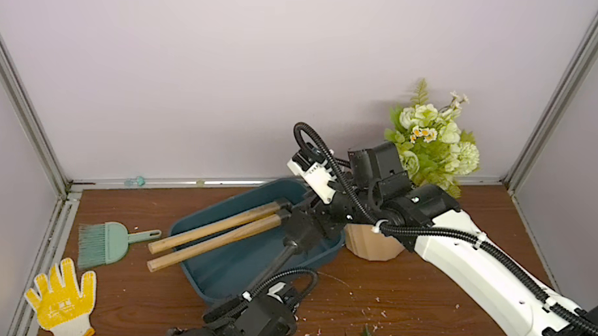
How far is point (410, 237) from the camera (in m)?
0.59
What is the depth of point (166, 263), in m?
0.96
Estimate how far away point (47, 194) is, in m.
1.24
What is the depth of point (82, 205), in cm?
121.7
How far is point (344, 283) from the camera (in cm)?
104.4
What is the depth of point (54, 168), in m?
1.21
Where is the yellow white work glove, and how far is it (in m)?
(64, 309), 1.001 m
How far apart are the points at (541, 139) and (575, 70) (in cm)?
18.5
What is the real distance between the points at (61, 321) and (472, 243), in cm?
81.6
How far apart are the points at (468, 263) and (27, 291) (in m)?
0.95
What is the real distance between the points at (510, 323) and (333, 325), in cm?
49.5
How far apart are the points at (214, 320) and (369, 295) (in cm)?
42.0
